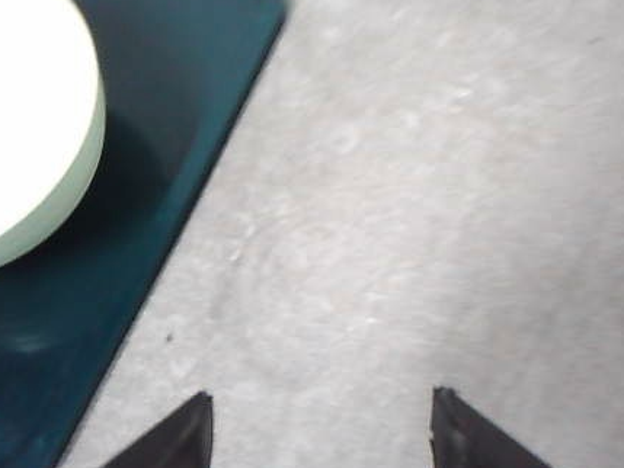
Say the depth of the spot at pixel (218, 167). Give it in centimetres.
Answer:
Approximately 29.8 cm.
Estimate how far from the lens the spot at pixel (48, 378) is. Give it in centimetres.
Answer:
About 26.4 cm from the camera.
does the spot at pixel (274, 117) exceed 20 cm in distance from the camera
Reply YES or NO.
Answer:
YES.
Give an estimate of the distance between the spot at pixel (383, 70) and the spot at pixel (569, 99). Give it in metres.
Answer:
roughly 0.086 m
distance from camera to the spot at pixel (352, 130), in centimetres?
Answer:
It's about 30.2 cm away.
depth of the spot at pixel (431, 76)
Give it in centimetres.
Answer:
Close to 31.0 cm.
